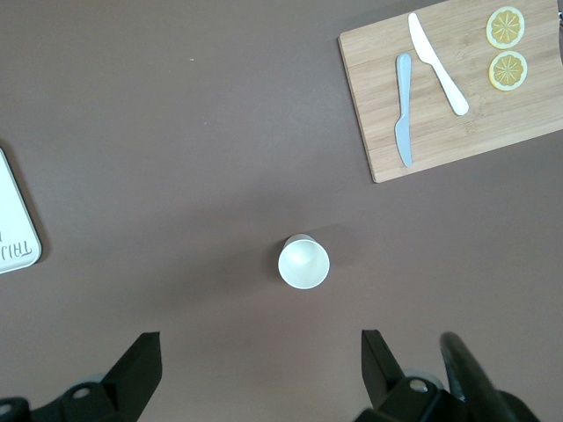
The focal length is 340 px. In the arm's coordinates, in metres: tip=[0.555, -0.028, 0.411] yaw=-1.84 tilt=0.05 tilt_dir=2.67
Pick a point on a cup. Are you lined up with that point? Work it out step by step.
Cup: at (303, 263)
Going straight down, the gripper lands at: (277, 207)
Error right in the picture ≈ 0.044 m
Error up in the picture ≈ -0.092 m
Picture right, in the arm's axes = (cos(yaw), sin(yaw)) = (cos(-1.84), sin(-1.84)) = (-0.266, -0.964)
Picture up, in the arm's axes = (-sin(yaw), cos(yaw)) = (0.964, -0.266)
Move = error right · picture right + error up · picture up = 0.044 · (-0.266, -0.964) + (-0.092) · (0.964, -0.266) = (-0.100, -0.018) m
Goal = tip + move = (0.555, -0.028) + (-0.100, -0.018) = (0.455, -0.046) m
Distance to move = √((-0.100)² + (-0.018)²) = 0.102 m
Lined up (within 0.02 m)? 0.102 ≥ 0.02, so no
